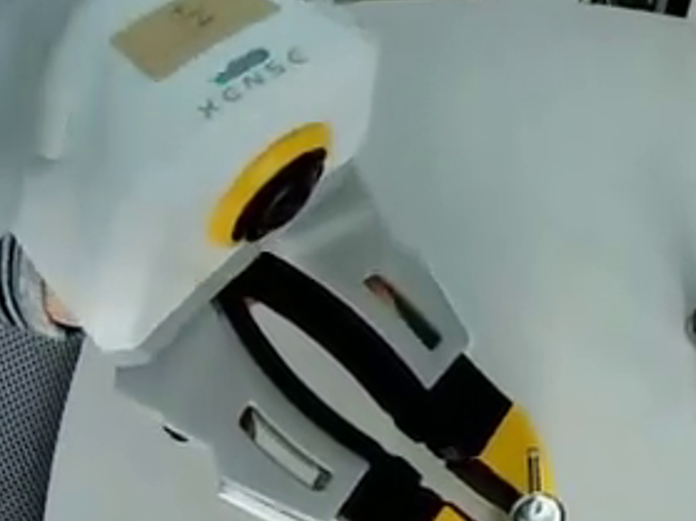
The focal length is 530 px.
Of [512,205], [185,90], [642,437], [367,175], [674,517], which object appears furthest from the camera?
[367,175]

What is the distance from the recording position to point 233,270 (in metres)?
0.121

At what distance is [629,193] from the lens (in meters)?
0.253

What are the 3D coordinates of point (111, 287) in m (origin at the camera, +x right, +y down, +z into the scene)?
(-0.038, 0.002, 0.078)

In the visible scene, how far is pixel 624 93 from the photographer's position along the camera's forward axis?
0.316 m

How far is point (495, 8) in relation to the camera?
1.384 feet

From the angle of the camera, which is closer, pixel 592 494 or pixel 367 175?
pixel 592 494

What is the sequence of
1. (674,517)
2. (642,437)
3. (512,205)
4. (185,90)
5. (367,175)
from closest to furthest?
(185,90) → (674,517) → (642,437) → (512,205) → (367,175)

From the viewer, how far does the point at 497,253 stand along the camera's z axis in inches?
9.43

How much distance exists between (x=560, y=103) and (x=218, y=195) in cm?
29.6

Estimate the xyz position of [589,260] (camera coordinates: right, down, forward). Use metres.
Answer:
(0.112, -0.002, 0.228)

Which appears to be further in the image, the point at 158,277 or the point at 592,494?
the point at 592,494

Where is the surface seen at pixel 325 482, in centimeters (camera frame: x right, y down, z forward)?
(-0.7, 5.3, 12.1)

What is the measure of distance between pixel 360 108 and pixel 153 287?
4.6cm

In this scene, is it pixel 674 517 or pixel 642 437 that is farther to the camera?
pixel 642 437

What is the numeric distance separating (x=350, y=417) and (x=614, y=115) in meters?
0.249

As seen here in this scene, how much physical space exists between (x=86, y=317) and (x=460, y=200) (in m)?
0.212

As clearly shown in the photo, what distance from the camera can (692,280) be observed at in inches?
8.31

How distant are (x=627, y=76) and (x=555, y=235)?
0.602 feet

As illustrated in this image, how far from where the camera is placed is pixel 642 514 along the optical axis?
15.1cm

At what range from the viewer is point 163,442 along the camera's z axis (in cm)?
20.9

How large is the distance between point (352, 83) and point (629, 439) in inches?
6.58

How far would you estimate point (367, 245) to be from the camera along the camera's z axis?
14.4 cm
